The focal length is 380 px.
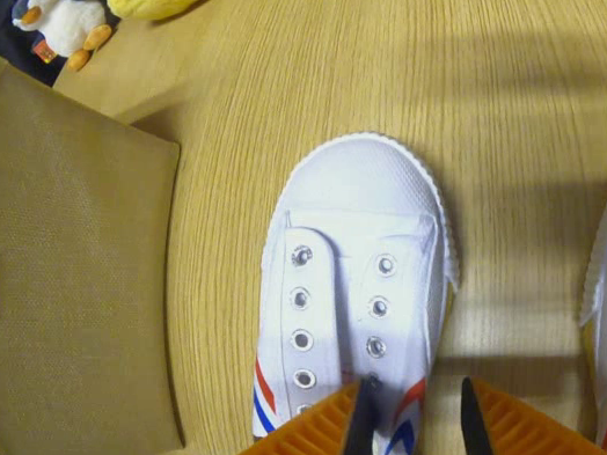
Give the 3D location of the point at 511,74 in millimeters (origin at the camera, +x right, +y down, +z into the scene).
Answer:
(106, -98, 168)

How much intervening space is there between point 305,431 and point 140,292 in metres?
0.180

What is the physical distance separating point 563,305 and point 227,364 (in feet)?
0.626

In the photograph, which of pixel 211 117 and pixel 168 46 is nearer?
pixel 211 117

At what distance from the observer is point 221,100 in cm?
27.5

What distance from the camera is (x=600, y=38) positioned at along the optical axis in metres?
0.143

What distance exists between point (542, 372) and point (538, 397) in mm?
15

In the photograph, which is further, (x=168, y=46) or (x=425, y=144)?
(x=168, y=46)

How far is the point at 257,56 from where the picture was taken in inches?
10.60

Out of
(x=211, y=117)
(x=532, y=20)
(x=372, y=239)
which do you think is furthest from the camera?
(x=211, y=117)

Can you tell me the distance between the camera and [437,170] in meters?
0.178

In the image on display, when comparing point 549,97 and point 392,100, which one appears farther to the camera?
point 392,100

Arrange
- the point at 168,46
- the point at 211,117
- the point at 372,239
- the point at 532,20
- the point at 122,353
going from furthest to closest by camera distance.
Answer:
1. the point at 168,46
2. the point at 211,117
3. the point at 122,353
4. the point at 532,20
5. the point at 372,239

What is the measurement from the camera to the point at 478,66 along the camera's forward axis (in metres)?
0.178

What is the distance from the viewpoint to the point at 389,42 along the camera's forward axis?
0.211m

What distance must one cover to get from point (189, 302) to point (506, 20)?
289mm

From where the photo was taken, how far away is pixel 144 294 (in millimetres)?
245

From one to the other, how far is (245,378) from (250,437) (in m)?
0.046

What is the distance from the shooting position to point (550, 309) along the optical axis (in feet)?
0.449

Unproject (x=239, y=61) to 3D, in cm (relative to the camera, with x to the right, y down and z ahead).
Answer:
(-6.0, -14.9, 27.8)

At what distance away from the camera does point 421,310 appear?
12.8 centimetres

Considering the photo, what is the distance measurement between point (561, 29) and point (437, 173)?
5.21 inches

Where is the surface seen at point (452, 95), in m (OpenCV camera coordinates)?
(0.076, -0.083, 0.182)
